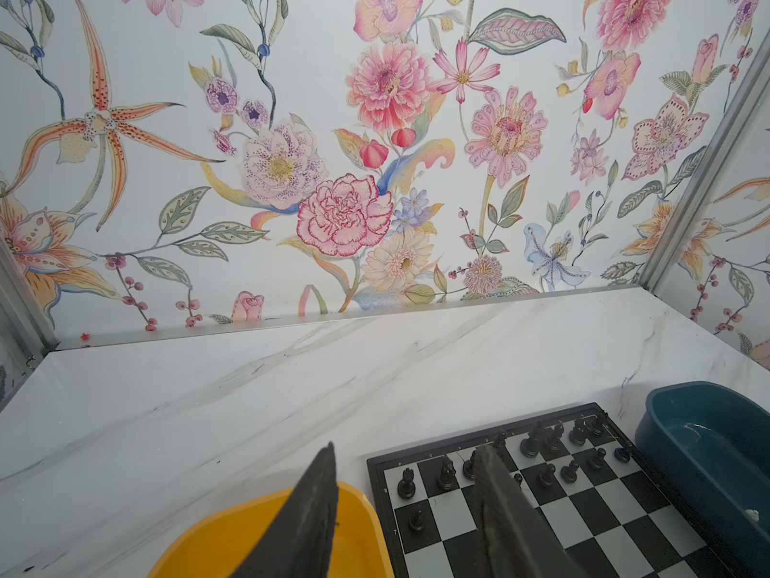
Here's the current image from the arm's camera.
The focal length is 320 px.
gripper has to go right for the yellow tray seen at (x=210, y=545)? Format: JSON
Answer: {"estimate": false}
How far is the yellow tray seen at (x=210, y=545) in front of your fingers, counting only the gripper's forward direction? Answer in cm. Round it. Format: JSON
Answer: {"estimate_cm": 8}
